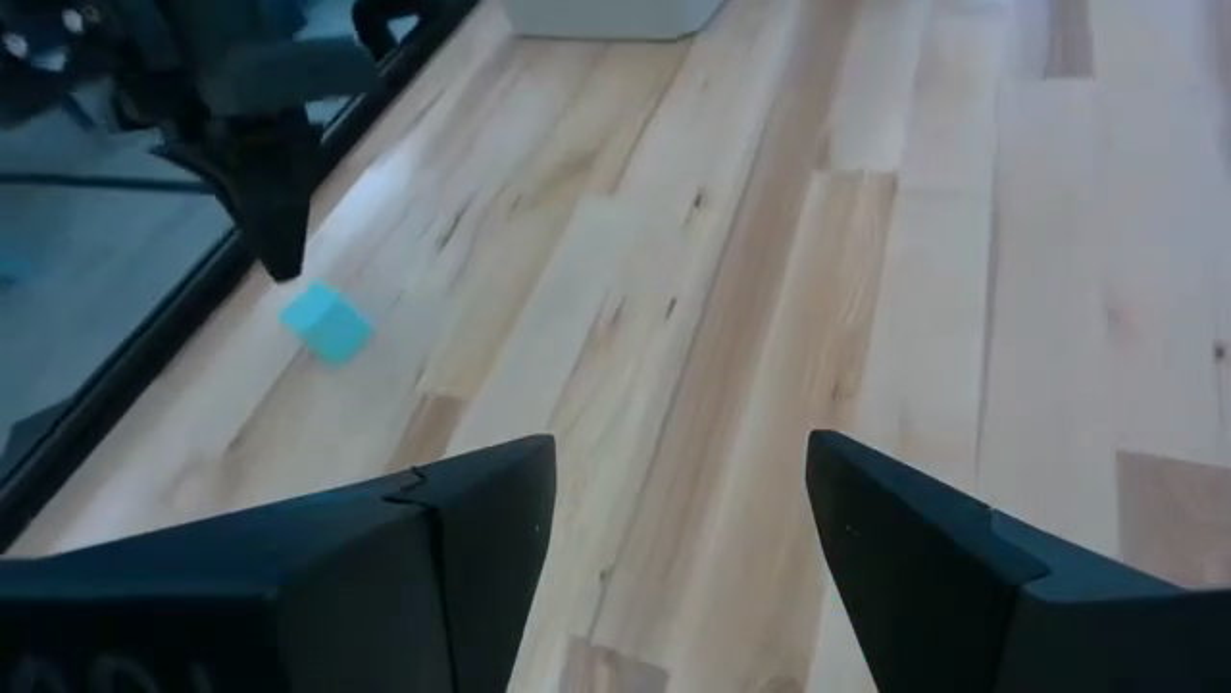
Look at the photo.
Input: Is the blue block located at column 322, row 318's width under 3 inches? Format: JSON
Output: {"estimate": true}
